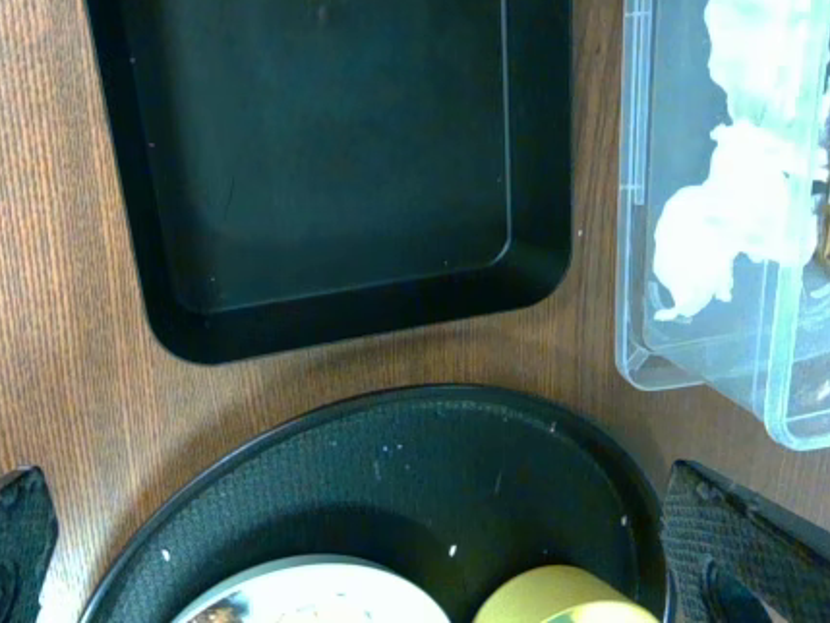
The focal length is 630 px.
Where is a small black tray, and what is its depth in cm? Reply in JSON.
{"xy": [333, 60], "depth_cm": 27.9}
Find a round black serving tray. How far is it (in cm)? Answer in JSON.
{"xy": [459, 484], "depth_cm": 35.2}
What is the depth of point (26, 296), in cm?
27.1
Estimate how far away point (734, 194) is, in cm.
33.4
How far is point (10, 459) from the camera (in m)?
0.29
